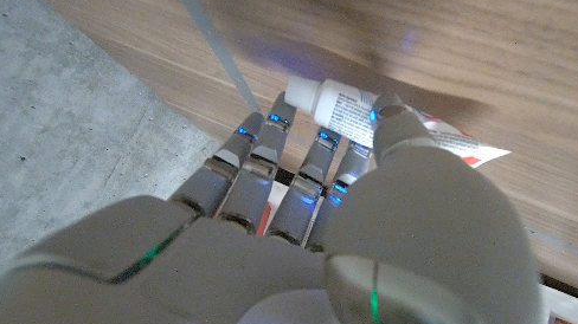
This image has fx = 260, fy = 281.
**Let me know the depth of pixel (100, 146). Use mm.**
About 425 millimeters from the camera.

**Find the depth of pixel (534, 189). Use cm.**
Somewhere near 18.5 centimeters.

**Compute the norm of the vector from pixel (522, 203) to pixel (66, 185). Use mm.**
approx 554 millimeters

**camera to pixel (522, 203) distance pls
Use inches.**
Roughly 8.5 inches.

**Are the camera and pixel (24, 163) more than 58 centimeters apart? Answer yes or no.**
No

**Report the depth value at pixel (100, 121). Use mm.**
Estimated at 412 millimeters.

